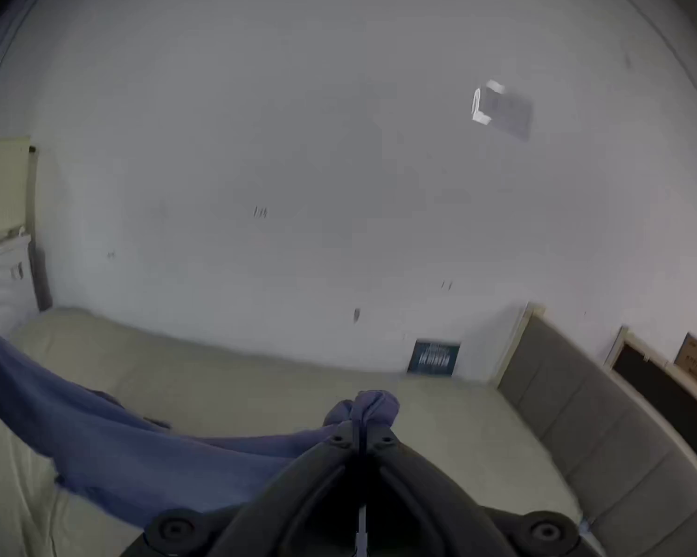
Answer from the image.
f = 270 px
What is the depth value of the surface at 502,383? 795 millimeters.
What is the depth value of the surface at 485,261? 793 millimeters.
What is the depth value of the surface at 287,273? 797 millimeters.
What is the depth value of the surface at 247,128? 665 millimeters.
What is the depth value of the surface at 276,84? 626 millimeters.
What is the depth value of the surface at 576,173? 686 millimeters.
